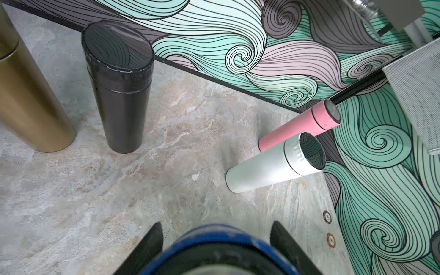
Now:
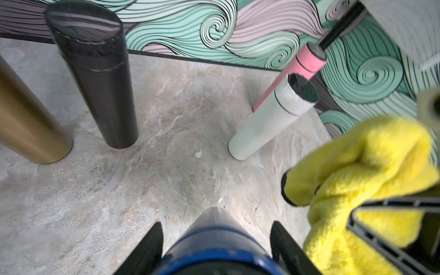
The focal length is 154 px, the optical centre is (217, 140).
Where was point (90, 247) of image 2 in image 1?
[61, 252]
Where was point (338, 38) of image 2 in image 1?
[355, 96]
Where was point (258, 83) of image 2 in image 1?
[269, 118]
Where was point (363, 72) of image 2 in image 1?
[373, 136]
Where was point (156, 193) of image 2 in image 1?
[143, 208]
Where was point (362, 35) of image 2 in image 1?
[378, 101]
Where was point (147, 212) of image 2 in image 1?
[129, 227]
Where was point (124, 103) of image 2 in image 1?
[135, 119]
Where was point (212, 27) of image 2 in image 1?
[238, 55]
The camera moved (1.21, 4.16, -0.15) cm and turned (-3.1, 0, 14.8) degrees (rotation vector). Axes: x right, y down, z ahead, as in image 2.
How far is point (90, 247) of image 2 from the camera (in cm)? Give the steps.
Match in image 1: (61, 252)
Lens distortion: small, but non-square pixels can throw off triangulation
Depth: about 24.6 cm
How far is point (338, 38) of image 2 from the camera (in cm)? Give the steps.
Match in image 1: (355, 96)
Lens distortion: small, but non-square pixels can throw off triangulation
Depth: about 61.8 cm
